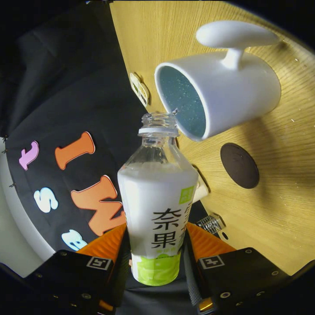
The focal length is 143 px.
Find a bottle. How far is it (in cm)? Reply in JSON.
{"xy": [157, 210], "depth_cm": 8.6}
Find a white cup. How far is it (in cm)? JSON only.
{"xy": [222, 92], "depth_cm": 6.3}
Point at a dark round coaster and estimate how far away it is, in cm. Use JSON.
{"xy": [239, 165], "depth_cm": 21.6}
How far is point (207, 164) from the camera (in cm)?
36.5
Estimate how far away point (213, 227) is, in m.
0.465
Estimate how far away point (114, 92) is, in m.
0.798
